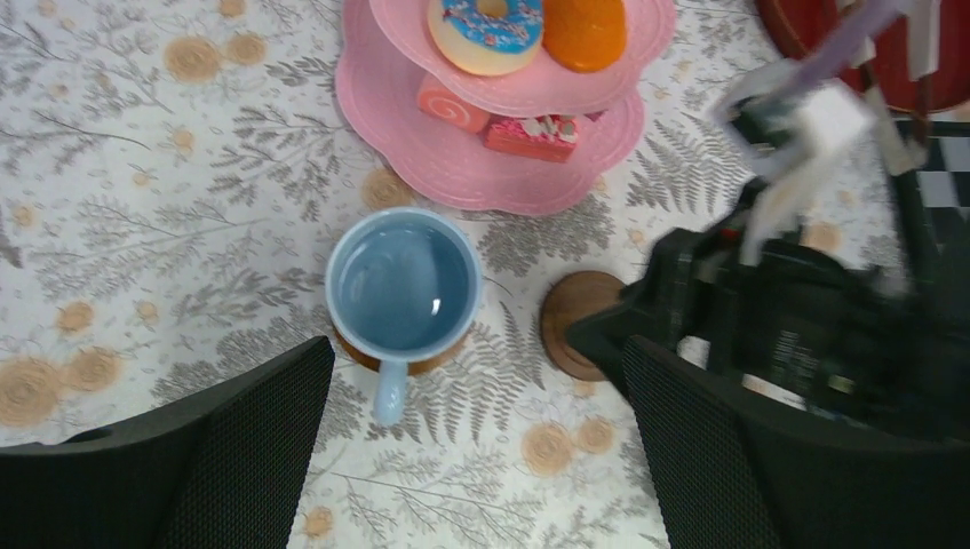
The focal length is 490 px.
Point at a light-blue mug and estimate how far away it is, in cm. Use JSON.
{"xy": [402, 268], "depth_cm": 36.2}
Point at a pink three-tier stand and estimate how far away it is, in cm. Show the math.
Position in the image: (472, 177)
Opposite edges: (341, 108), (643, 108)
Span in pixels = 643 - 341 = 302 px
Real span ≈ 25.2 cm
Depth = focal length * real span / span in pixels = 490 * 25.2 / 302 = 40.9 cm
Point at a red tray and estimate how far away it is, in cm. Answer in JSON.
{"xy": [800, 23], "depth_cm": 49.2}
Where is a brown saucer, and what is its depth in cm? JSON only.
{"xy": [583, 292], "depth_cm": 40.1}
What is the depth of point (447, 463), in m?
0.37
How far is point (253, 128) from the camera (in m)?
0.38
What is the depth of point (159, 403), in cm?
33.9
